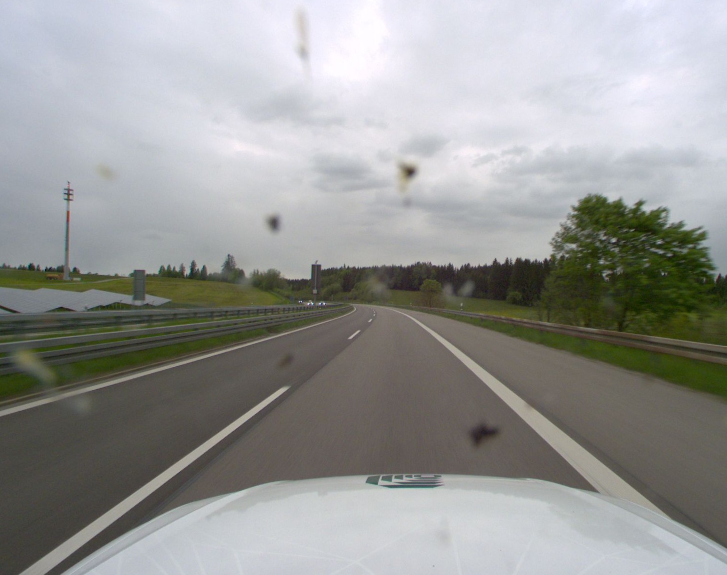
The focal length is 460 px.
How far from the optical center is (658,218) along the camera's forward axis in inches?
841

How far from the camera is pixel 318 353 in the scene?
14.2 meters

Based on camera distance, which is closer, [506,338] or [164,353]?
[164,353]

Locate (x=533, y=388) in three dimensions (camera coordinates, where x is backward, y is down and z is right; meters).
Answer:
(-7.53, 1.68, 2.87)

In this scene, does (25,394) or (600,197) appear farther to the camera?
(600,197)

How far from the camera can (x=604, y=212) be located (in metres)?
22.6

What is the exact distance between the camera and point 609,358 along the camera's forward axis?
10.8 m

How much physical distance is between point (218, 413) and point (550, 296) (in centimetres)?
3031

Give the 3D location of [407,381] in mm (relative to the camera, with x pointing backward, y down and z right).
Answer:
(-8718, 1776, 869)

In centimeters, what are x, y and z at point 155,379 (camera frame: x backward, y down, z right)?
(-1019, 195, -439)

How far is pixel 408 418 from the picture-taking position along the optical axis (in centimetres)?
595

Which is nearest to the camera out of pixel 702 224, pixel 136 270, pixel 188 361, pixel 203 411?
pixel 203 411

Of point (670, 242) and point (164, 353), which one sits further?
point (670, 242)

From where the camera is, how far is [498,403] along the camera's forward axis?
21.7 feet

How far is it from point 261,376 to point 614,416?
22.9 feet

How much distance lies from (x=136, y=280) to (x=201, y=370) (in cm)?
4495

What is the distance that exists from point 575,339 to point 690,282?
13.4 metres

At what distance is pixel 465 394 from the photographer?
732 centimetres

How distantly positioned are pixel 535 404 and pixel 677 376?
3.63m

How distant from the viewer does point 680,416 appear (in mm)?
5564

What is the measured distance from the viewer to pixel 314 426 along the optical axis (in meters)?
5.73

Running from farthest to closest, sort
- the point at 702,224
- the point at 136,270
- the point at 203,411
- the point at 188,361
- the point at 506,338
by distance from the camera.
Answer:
the point at 136,270 → the point at 702,224 → the point at 506,338 → the point at 188,361 → the point at 203,411

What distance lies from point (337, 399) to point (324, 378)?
210 cm
